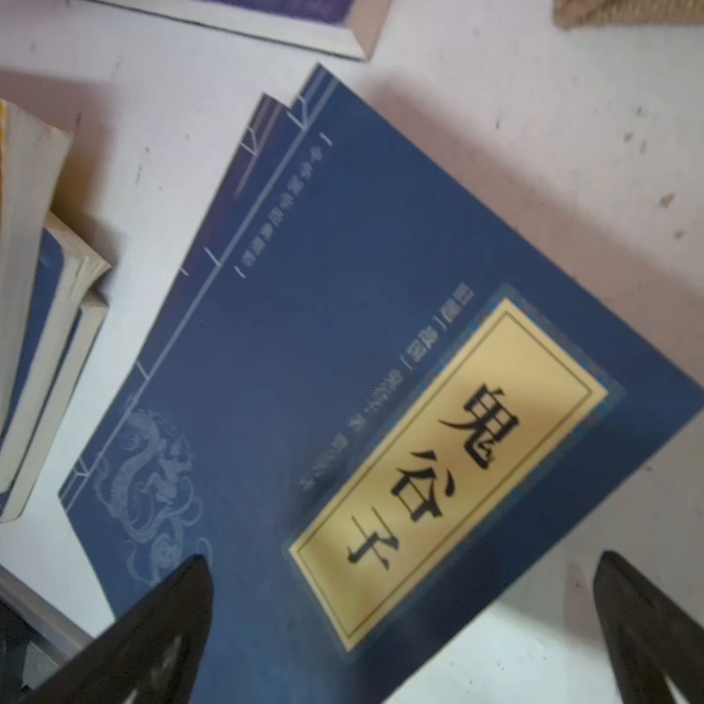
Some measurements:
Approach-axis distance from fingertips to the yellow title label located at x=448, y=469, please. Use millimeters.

approx. 18 mm

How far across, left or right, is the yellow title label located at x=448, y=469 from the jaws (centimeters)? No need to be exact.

1 cm right

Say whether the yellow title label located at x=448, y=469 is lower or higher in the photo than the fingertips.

higher

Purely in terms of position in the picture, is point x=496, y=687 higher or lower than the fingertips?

lower

